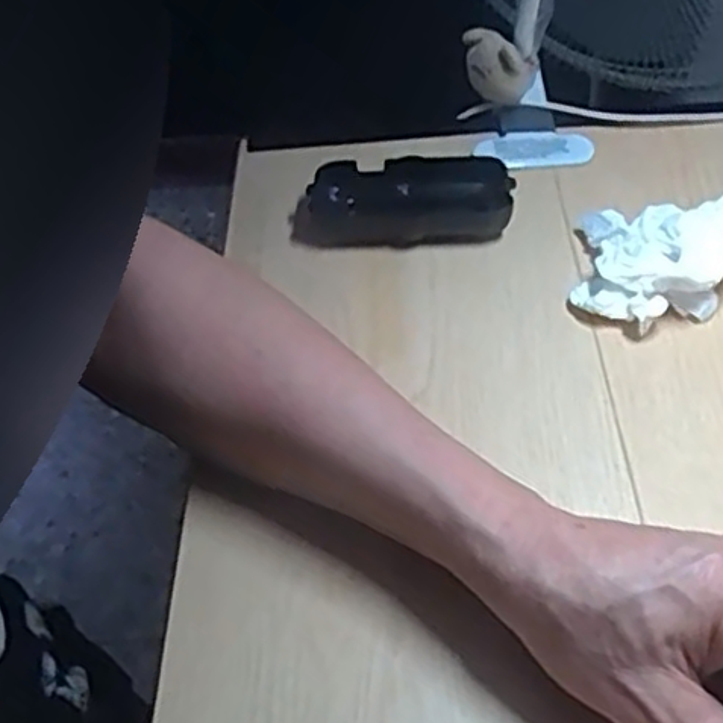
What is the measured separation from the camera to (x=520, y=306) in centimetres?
46.8

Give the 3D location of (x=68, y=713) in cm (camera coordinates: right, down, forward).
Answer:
(-14.1, 17.0, 43.8)

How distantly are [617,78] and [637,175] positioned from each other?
0.344m

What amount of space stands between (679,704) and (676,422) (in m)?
0.155

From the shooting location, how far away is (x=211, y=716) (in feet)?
1.094

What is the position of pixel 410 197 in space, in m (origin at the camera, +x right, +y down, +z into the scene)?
(0.028, -0.095, 0.518)

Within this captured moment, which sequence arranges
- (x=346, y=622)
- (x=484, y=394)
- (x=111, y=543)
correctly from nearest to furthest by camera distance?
(x=346, y=622), (x=484, y=394), (x=111, y=543)

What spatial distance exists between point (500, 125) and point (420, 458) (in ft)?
0.982

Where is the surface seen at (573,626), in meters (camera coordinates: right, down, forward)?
(0.069, 0.087, 0.293)

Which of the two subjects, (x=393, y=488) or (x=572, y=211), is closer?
(x=393, y=488)

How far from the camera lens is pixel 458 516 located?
320mm

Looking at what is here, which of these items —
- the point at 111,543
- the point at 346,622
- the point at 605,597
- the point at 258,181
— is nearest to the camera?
the point at 605,597

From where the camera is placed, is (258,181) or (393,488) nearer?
(393,488)

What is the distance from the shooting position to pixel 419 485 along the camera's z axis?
1.076 ft

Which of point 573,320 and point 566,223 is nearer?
point 573,320

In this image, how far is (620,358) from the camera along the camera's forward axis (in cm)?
43.7

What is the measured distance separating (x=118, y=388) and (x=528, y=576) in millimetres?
200

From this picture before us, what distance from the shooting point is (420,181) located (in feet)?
1.695

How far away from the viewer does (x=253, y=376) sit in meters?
0.360

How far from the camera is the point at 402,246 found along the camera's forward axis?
1.628ft

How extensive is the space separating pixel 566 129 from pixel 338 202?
154mm

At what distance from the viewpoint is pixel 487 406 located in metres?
0.421

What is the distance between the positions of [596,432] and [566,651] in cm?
13.3
